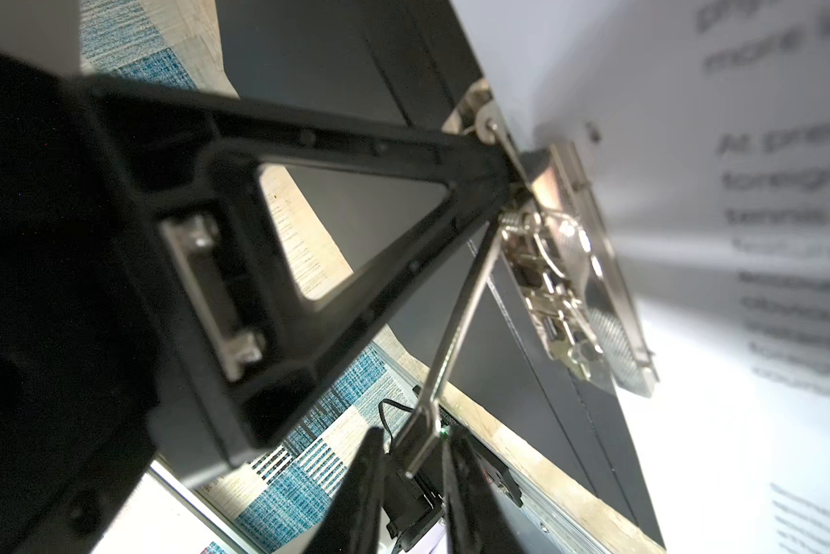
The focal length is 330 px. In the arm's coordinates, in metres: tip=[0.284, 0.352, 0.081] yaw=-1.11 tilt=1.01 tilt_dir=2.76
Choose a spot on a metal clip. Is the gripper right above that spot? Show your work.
Metal clip: pixel (568, 284)
Spot straight below the gripper: (532, 321)
Error right in the image ~ 0.000 m
Error up in the image ~ 0.023 m
Image right, in the arm's axes = (cos(yaw), sin(yaw)) = (cos(-1.11), sin(-1.11)) = (0.445, -0.896)
Image up, in the arm's axes = (-sin(yaw), cos(yaw)) = (0.896, 0.445)
Move = error right * image right + error up * image up = 0.000 * (0.445, -0.896) + 0.023 * (0.896, 0.445) = (0.021, 0.010) m
Target = tip + move = (0.284, 0.352) + (0.021, 0.010) = (0.305, 0.362) m
Distance to move = sqrt(0.021**2 + 0.010**2) = 0.023 m
Lined up (within 0.02 m)? 0.023 >= 0.02, so no
